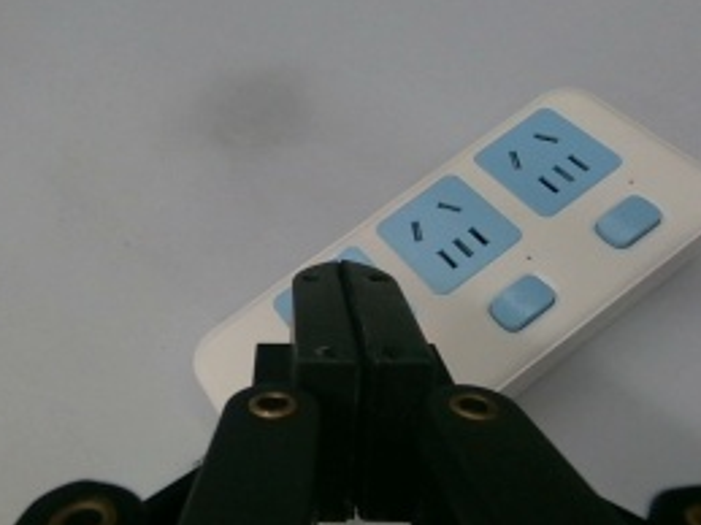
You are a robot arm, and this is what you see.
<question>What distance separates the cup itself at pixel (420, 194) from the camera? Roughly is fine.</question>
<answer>can't see any cup itself</answer>
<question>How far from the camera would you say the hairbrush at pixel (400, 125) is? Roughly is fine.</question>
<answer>not found</answer>
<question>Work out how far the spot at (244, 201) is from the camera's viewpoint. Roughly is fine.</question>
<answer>0.25 m</answer>
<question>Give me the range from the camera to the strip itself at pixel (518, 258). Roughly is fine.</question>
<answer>0.19 m</answer>
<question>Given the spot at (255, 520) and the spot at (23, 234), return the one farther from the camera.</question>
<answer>the spot at (23, 234)</answer>
